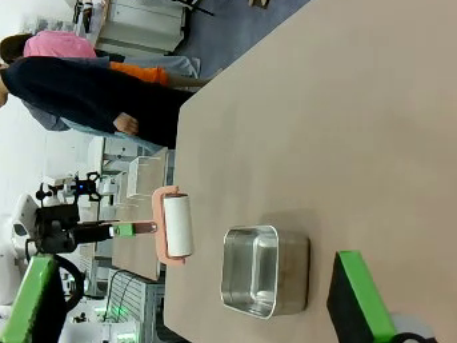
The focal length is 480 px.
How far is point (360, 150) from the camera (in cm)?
56.7
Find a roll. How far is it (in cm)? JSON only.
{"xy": [177, 206], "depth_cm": 80.2}
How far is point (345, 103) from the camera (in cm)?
61.1
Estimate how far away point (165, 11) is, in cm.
416.5
